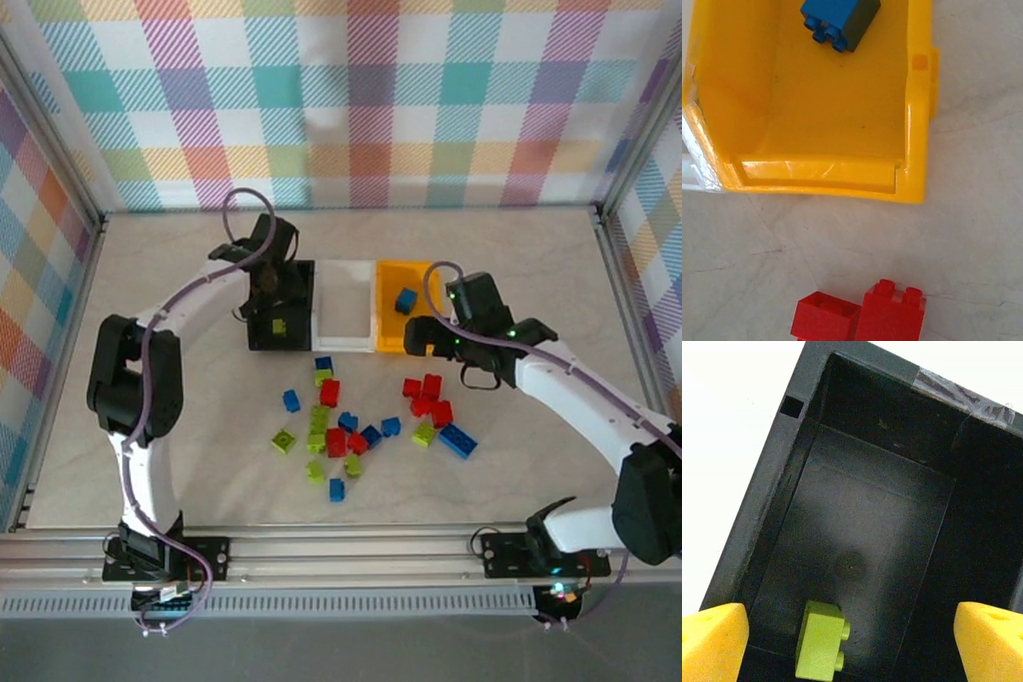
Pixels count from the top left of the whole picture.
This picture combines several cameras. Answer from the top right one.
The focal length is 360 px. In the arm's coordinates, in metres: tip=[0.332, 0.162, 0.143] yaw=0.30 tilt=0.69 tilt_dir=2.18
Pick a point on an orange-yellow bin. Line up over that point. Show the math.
Orange-yellow bin: pixel (919, 86)
Where the gripper would land: (898, 267)
Offset right in the picture: about 0.019 m
Offset up in the picture: about 0.080 m
Picture right, in the arm's axes = (cos(yaw), sin(yaw)) = (cos(0.30), sin(0.30)) = (0.955, 0.296)
Picture up, in the arm's axes = (-sin(yaw), cos(yaw)) = (-0.296, 0.955)
Move = offset right * picture right + offset up * picture up = 0.019 * (0.955, 0.296) + 0.080 * (-0.296, 0.955) = (-0.006, 0.082) m
Goal = tip + move = (0.332, 0.162) + (-0.006, 0.082) = (0.326, 0.244) m
Length of the move = sqrt((-0.006)^2 + 0.082^2) = 0.082 m
Lined up before the move (within 0.02 m)? 0.082 >= 0.02, so no
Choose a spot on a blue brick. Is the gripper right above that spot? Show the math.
Blue brick: pixel (839, 3)
Where the gripper would land: (898, 267)
Offset right in the picture: about -0.025 m
Offset up in the picture: about 0.155 m
Picture right, in the arm's axes = (cos(yaw), sin(yaw)) = (cos(0.30), sin(0.30)) = (0.955, 0.296)
Picture up, in the arm's axes = (-sin(yaw), cos(yaw)) = (-0.296, 0.955)
Move = offset right * picture right + offset up * picture up = -0.025 * (0.955, 0.296) + 0.155 * (-0.296, 0.955) = (-0.070, 0.141) m
Goal = tip + move = (0.332, 0.162) + (-0.070, 0.141) = (0.262, 0.303) m
Length of the move = sqrt((-0.070)^2 + 0.141^2) = 0.157 m
Lined up (within 0.02 m)? 0.157 >= 0.02, so no
